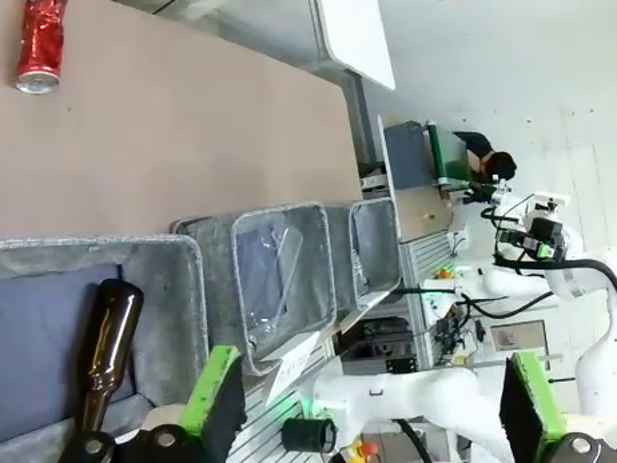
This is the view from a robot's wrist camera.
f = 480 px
Operator: In this picture, how far from the camera is the BOTTLE basket located at (180,264) in cm? Digits only.
Robot: 54.0
Operator: Which object, the spot at (233,308) or the spot at (398,111), has more distance to the camera?
Robot: spot at (398,111)
Operator: Depth to the spot at (416,174), please. [cm] Digits only.
Robot: 212.8
Operator: Seen from the camera, which is farther off, the spot at (305,412) or the spot at (54,283)?
Robot: spot at (305,412)
Operator: I'd like to know the distance between the spot at (233,308) and the BOTTLE basket located at (180,264). [cm] Digits only.
Robot: 11.1
Operator: Looking at this photo, what's the depth of the spot at (225,283) in cm? Digits only.
Robot: 61.8
Operator: Please tell me the depth of the spot at (586,124) as seen from the camera. [cm] Digits only.
Robot: 332.2
